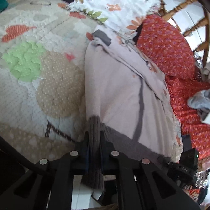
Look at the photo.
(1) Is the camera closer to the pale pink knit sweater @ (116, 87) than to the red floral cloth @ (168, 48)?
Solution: yep
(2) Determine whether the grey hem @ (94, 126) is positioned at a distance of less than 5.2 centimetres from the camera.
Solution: nope
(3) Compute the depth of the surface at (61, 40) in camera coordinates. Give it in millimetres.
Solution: Roughly 191 millimetres.
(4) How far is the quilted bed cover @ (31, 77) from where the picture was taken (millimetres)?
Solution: It's about 117 millimetres away.
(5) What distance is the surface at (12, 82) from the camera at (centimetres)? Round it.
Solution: It's 9 centimetres away.
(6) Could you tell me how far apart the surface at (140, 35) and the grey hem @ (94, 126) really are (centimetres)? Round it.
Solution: Straight line: 69 centimetres.
